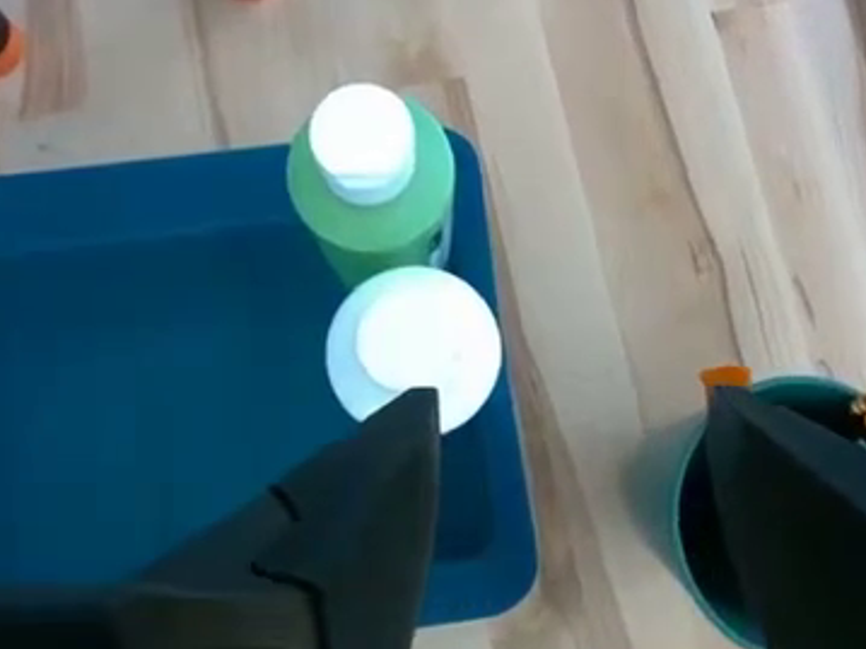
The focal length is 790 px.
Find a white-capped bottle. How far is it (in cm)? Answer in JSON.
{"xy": [413, 338], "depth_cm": 19.7}
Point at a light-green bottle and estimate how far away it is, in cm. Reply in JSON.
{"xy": [372, 182], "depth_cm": 20.7}
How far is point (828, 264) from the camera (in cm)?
38.4
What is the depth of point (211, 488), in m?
0.34
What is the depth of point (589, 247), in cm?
37.6
